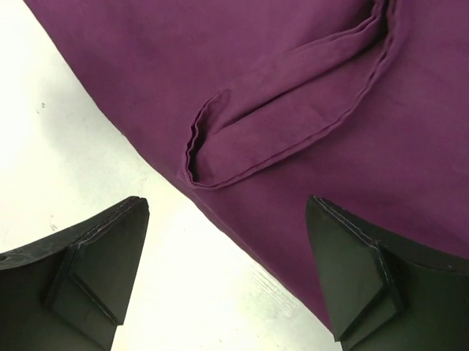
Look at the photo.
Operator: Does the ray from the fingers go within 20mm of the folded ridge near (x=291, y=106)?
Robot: no
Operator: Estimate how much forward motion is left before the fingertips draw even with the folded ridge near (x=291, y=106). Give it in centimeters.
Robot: 6cm
